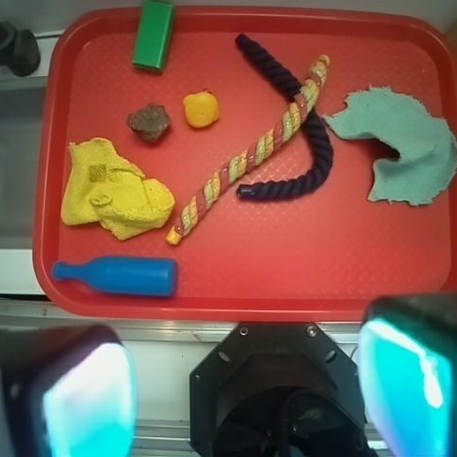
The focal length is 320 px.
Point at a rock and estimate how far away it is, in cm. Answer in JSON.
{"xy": [149, 121], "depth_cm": 27.4}
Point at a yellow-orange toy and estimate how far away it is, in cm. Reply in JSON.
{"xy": [200, 109], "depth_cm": 27.5}
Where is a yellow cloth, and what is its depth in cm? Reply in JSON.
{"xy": [112, 191], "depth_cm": 25.8}
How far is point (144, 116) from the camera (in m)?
0.274
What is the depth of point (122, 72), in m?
0.297
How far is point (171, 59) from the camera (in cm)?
29.8
